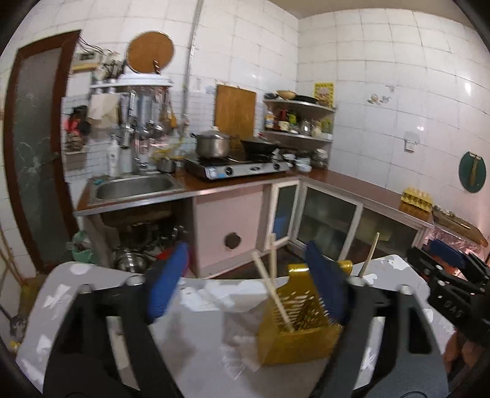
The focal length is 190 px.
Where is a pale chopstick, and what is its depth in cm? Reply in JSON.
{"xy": [288, 322], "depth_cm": 20.4}
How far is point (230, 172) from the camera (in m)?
1.120
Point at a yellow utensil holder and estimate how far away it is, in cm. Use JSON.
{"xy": [314, 339], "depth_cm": 17.9}
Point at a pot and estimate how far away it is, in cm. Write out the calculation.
Location: (213, 143)
Opposite edges: (195, 149), (230, 138)
Size in the image = sqrt((230 - 195)**2 + (149 - 138)**2) = 37 px
Actual size ~ 23.0 cm
Depth = focal length * actual size / size in the image = 190 * 23.0 / 37 = 118.1 cm
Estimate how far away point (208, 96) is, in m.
1.367
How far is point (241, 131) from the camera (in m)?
1.655
